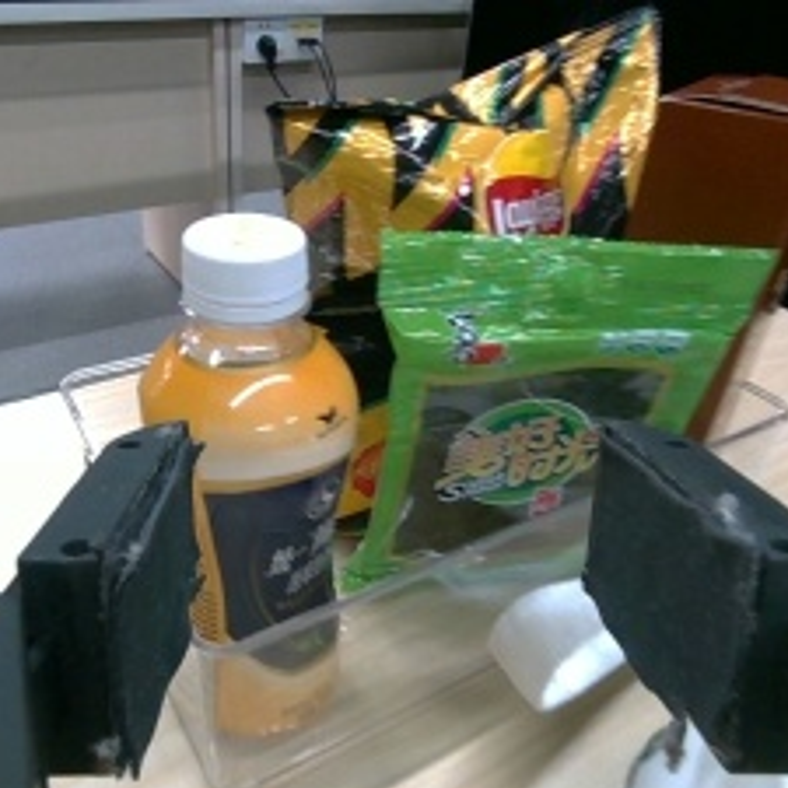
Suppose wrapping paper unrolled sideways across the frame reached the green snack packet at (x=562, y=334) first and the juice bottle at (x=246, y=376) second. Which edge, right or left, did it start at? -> Right
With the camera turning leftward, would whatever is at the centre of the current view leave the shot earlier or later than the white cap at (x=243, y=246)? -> Earlier
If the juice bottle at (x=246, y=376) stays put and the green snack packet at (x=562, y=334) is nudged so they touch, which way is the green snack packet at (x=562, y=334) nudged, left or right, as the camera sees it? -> Left
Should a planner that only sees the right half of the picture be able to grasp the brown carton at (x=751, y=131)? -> Yes
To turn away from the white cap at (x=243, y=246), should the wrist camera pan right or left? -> Right
